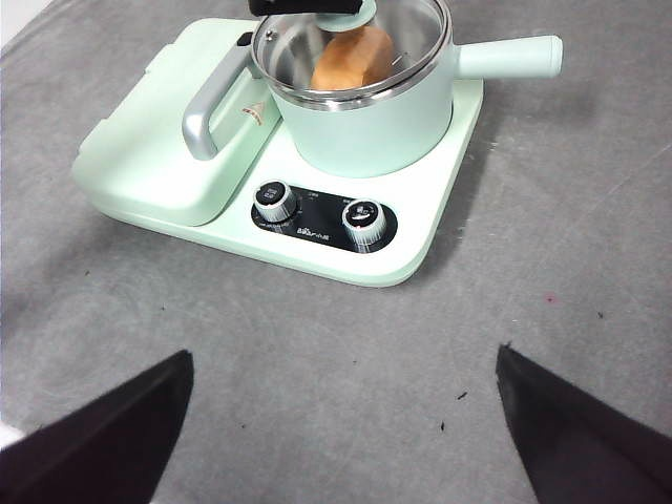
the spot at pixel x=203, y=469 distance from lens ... 36.9 centimeters.
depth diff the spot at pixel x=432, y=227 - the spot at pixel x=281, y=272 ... -6.9 centimeters.
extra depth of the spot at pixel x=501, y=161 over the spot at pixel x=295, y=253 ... 7.3 centimeters.
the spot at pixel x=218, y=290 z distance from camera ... 45.5 centimeters.
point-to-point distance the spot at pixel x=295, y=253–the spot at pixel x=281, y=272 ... 6.1 centimeters.
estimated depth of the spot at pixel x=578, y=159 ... 45.2 centimeters.
